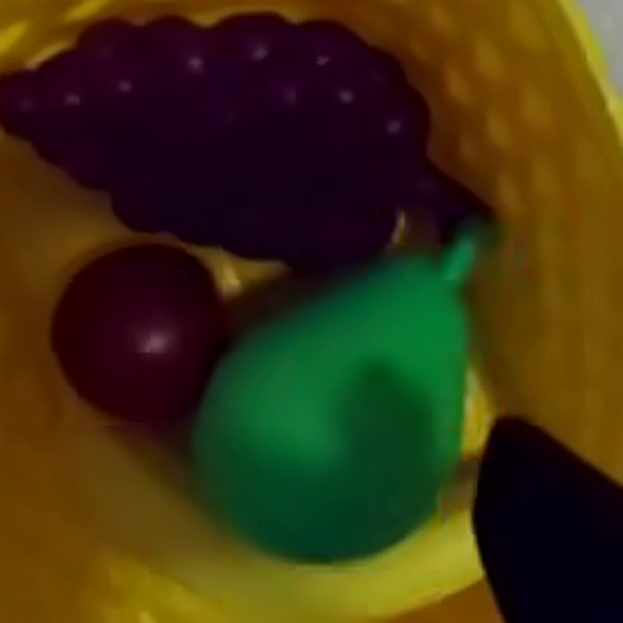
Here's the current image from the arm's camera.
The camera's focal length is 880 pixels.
Measured in real life, the narrower of the green pear and the small red fruit located at (135, 333) is the small red fruit.
Since the green pear won't move, the small red fruit located at (135, 333) must go to the right in the image to meet it.
